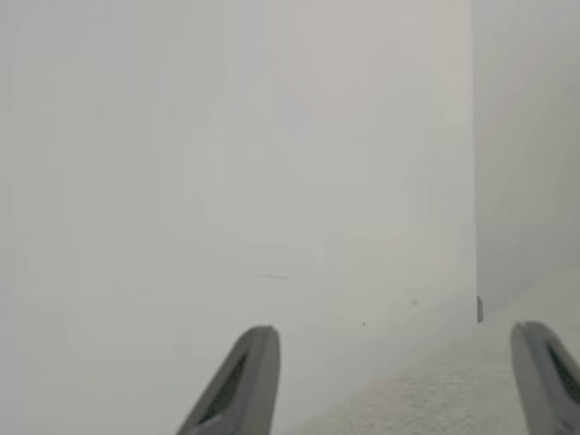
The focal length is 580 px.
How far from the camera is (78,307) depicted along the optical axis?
31.8 centimetres

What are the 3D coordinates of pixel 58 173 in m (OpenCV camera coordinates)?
(-0.108, -0.021, 0.304)

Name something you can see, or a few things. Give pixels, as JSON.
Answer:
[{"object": "white wall", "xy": [57, 141]}]

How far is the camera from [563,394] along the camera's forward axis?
79mm

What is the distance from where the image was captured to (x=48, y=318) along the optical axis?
31.0cm

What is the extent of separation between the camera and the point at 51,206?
1.000ft

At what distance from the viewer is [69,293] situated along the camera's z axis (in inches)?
12.38

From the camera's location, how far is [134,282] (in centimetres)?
33.3

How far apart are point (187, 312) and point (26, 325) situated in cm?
8.3

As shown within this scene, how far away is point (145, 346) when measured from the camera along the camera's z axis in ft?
1.120

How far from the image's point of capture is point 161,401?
35.0cm

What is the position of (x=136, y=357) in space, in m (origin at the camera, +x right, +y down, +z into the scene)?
(-0.083, 0.076, 0.338)
